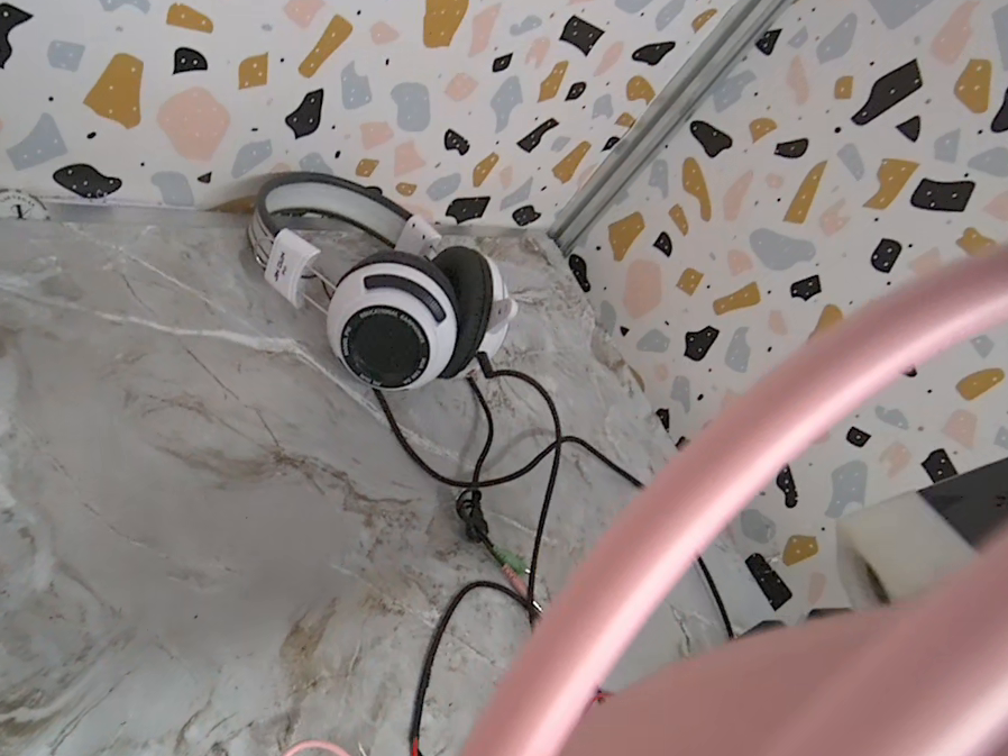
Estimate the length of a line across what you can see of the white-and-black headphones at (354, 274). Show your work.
Real size ~ 20.6 cm
Edges: (252, 212), (483, 354)
Apparent size = sqrt((483 - 252)**2 + (354 - 212)**2) = 271 px
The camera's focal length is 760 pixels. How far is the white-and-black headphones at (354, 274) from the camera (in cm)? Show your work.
Depth = focal length * real size / apparent size = 760 * 20.6 / 271 = 57.8 cm
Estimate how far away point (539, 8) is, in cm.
62.5
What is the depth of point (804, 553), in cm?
79.0
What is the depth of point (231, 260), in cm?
59.9
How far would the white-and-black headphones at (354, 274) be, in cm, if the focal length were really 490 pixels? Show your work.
Depth = focal length * real size / apparent size = 490 * 20.6 / 271 = 37.2 cm
